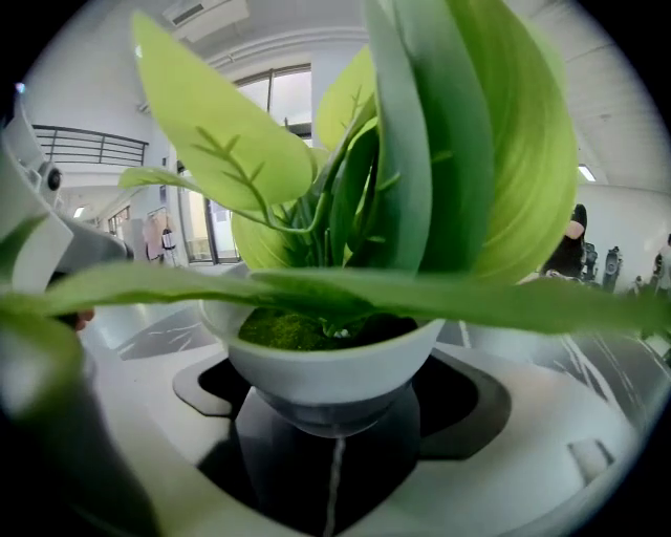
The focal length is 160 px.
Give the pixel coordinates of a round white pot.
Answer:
(329, 361)

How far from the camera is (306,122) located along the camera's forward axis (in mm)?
2316
